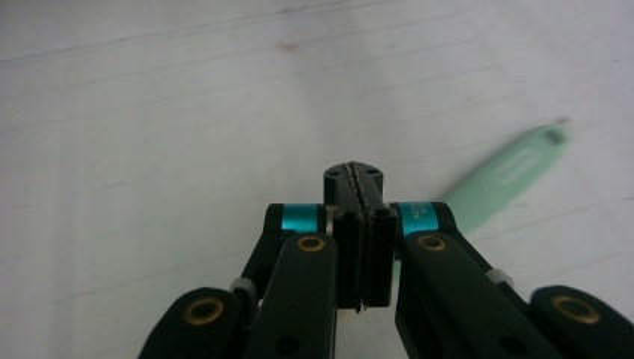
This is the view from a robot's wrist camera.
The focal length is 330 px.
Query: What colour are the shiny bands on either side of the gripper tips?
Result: Teal blue
Query: Is the mint-green handle located at (504, 175) out past 70 millimeters from the camera? (Y/N)
Result: Y.
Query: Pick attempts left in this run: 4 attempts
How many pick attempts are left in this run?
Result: 4 attempts
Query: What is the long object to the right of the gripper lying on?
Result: It's lying on a pale surface with faint lines across it.
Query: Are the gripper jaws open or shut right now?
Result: The gripper jaws are shut.
